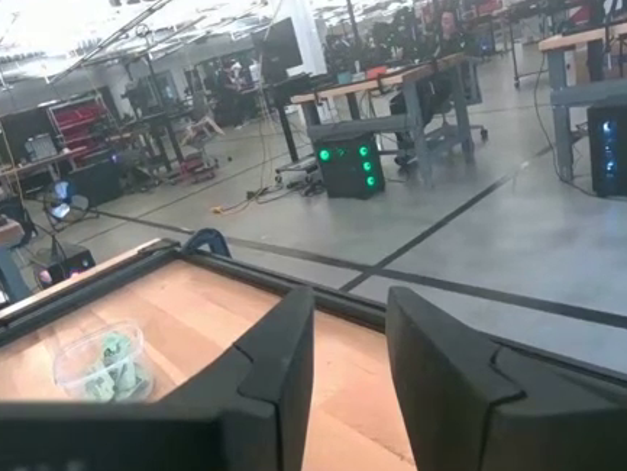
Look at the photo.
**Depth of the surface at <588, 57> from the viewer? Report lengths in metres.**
2.46 metres.

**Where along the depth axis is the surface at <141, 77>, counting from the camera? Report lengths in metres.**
4.55 metres.

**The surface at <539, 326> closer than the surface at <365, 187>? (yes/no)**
Yes.

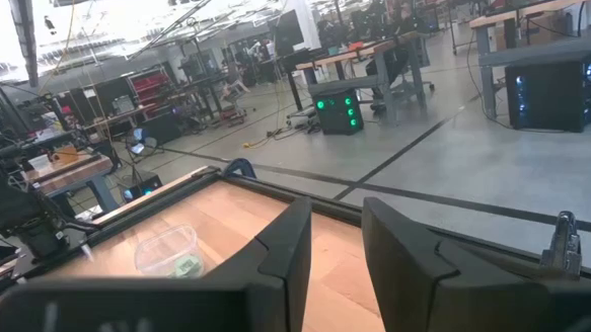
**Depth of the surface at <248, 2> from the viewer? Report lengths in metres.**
4.57 metres.

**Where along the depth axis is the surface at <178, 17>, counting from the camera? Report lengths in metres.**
4.42 metres.

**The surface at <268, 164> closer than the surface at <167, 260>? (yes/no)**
No.

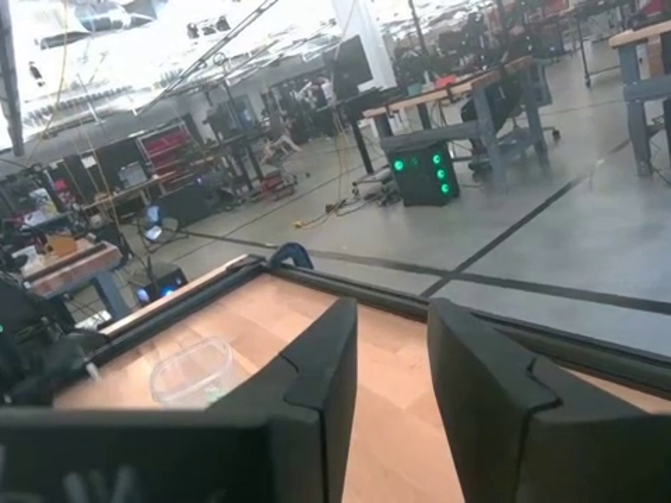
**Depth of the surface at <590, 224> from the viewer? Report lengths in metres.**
2.40 metres.

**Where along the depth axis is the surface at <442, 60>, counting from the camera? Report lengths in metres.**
3.42 metres.

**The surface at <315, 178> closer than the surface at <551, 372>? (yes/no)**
No.

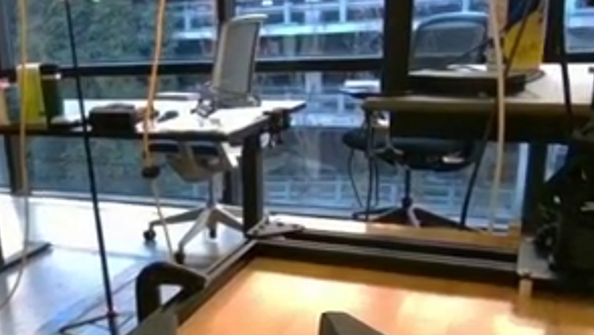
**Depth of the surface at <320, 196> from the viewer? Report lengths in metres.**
3.51 metres.

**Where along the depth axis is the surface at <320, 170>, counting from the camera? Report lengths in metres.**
3.49 metres.

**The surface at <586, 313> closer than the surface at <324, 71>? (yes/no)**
Yes.

